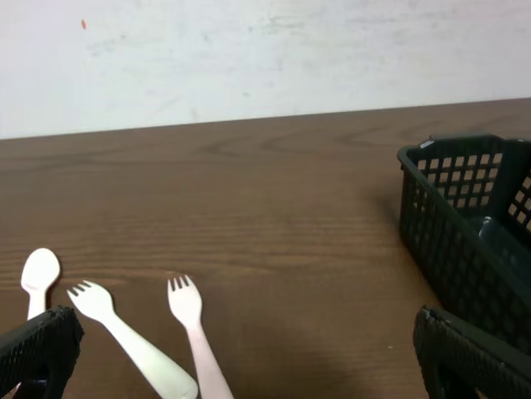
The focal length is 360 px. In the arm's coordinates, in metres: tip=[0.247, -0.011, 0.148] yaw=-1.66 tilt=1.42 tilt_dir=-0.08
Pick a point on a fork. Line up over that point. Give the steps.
Fork: pixel (172, 382)
Where the gripper would land: below the picture
Error right in the picture ≈ -0.056 m
Error up in the picture ≈ 0.069 m
Picture right, in the arm's axes = (cos(yaw), sin(yaw)) = (cos(-1.66), sin(-1.66)) = (-0.089, -0.996)
Picture up, in the arm's axes = (-sin(yaw), cos(yaw)) = (0.996, -0.089)
Move = error right * picture right + error up * picture up = -0.056 * (-0.089, -0.996) + 0.069 * (0.996, -0.089) = (0.074, 0.050) m
New position = tip + move = (0.247, -0.011) + (0.074, 0.050) = (0.321, 0.039) m
Length of the move = sqrt(0.074^2 + 0.050^2) = 0.089 m
Lined up already (within 0.02 m)? 0.089 >= 0.02, so no
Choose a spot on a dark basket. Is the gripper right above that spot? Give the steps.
Dark basket: pixel (497, 211)
Where the gripper would land: below the picture
Error right in the picture ≈ 0.239 m
Error up in the picture ≈ 0.222 m
Picture right, in the arm's axes = (cos(yaw), sin(yaw)) = (cos(-1.66), sin(-1.66)) = (-0.089, -0.996)
Picture up, in the arm's axes = (-sin(yaw), cos(yaw)) = (0.996, -0.089)
Move = error right * picture right + error up * picture up = 0.239 * (-0.089, -0.996) + 0.222 * (0.996, -0.089) = (0.200, -0.258) m
New position = tip + move = (0.247, -0.011) + (0.200, -0.258) = (0.447, -0.269) m
Length of the move = sqrt(0.200^2 + (-0.258)^2) = 0.326 m
Lined up (within 0.02 m)? 0.326 >= 0.02, so no
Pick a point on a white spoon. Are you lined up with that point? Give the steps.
White spoon: pixel (42, 267)
Where the gripper would land: below the picture
Error right in the picture ≈ -0.200 m
Error up in the picture ≈ 0.182 m
Picture right, in the arm's axes = (cos(yaw), sin(yaw)) = (cos(-1.66), sin(-1.66)) = (-0.089, -0.996)
Picture up, in the arm's axes = (-sin(yaw), cos(yaw)) = (0.996, -0.089)
Move = error right * picture right + error up * picture up = -0.200 * (-0.089, -0.996) + 0.182 * (0.996, -0.089) = (0.199, 0.183) m
New position = tip + move = (0.247, -0.011) + (0.199, 0.183) = (0.446, 0.172) m
Length of the move = sqrt(0.199^2 + 0.183^2) = 0.270 m
Lined up (within 0.02 m)? 0.270 >= 0.02, so no
